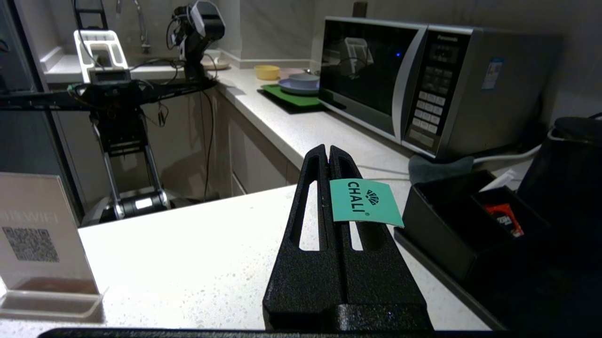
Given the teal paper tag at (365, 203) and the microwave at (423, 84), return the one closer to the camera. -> The teal paper tag.
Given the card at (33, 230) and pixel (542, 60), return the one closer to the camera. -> The card at (33, 230).
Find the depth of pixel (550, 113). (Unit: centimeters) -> Approximately 71.1 cm.
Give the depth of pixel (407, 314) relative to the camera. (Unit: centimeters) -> Approximately 6.3 cm.
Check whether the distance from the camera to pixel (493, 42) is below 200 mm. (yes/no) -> No.
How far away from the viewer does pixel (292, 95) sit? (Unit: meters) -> Approximately 1.045 m.
